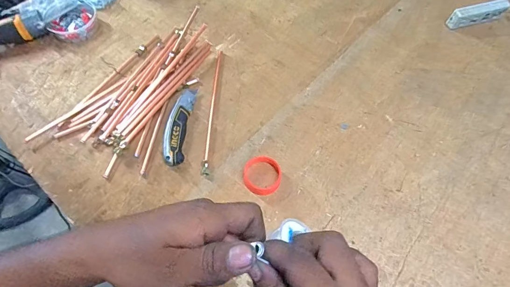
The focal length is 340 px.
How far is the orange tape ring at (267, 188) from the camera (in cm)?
60.3
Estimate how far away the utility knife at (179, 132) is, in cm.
65.0
